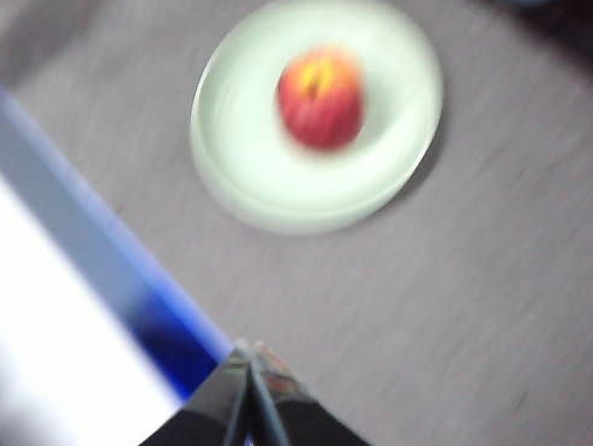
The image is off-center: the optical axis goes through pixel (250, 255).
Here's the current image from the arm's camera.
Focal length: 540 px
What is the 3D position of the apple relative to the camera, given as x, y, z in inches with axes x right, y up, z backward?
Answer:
(2.0, 4.6, -15.6)
